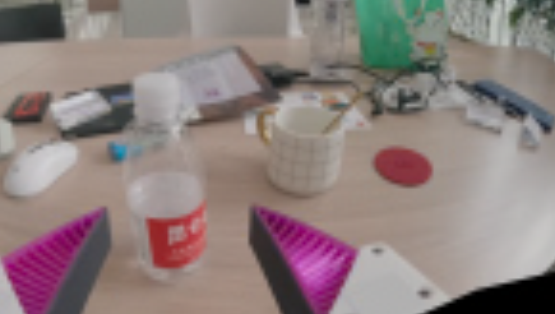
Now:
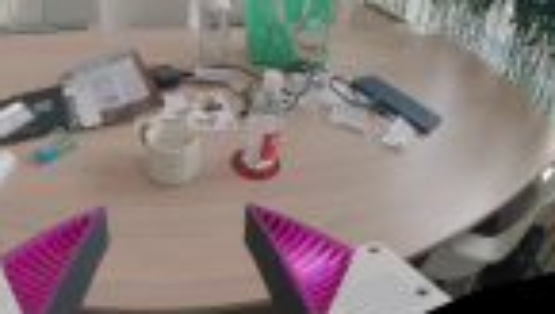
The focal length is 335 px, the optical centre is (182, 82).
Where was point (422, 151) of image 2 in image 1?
[551, 149]
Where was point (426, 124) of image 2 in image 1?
[548, 123]
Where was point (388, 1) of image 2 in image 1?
[472, 29]
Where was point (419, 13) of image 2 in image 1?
[500, 38]
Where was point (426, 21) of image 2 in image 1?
[508, 44]
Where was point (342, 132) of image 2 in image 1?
[480, 131]
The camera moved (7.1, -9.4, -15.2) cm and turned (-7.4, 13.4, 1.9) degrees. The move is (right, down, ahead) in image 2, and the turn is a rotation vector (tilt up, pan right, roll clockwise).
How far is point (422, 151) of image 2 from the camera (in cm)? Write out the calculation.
Same point in image 1: (551, 149)
Lens distortion: too large to triangulate
Depth by eye ≈ 57.6 cm
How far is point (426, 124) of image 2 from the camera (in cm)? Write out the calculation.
Same point in image 1: (548, 123)
Lens distortion: too large to triangulate
Depth by eye ≈ 64.1 cm
